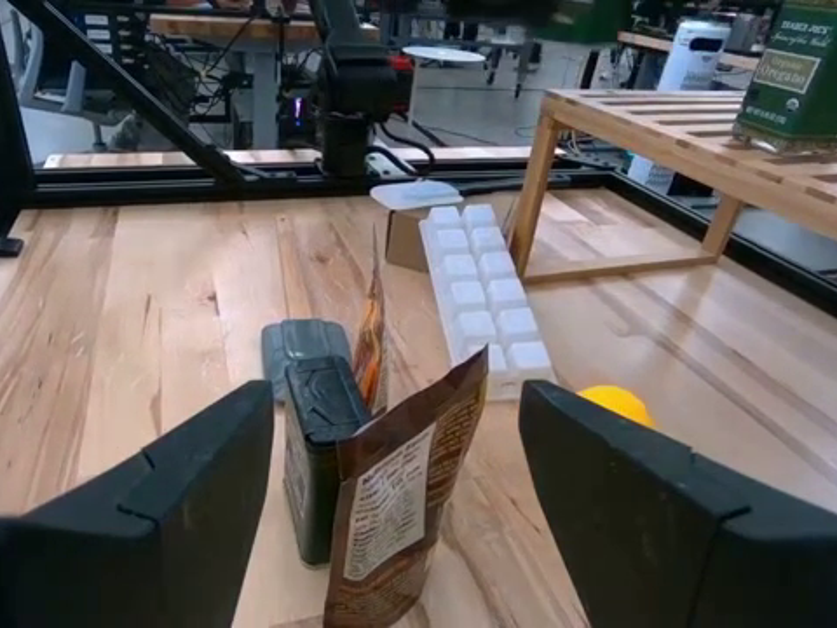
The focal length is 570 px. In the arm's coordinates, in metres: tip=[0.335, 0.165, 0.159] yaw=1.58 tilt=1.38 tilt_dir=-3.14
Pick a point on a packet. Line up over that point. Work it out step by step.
Packet: at (396, 480)
Where the gripper would land: below the picture
Gap right in the picture ≈ 0.008 m
Gap up in the picture ≈ 0.055 m
Picture right, in the arm's axes = (cos(yaw), sin(yaw)) = (cos(1.58), sin(1.58)) = (-0.009, 1.000)
Picture up, in the arm's axes = (-sin(yaw), cos(yaw)) = (-1.000, -0.009)
Move = gap right · picture right + gap up · picture up = 0.008 · (-0.009, 1.000) + 0.055 · (-1.000, -0.009) = (-0.055, 0.008) m
Target = tip + move = (0.335, 0.165) + (-0.055, 0.008) = (0.280, 0.173) m
Distance to move = √((-0.055)² + 0.008²) = 0.056 m
Lined up to begin with (within 0.02 m)? 0.056 ≥ 0.02, so no
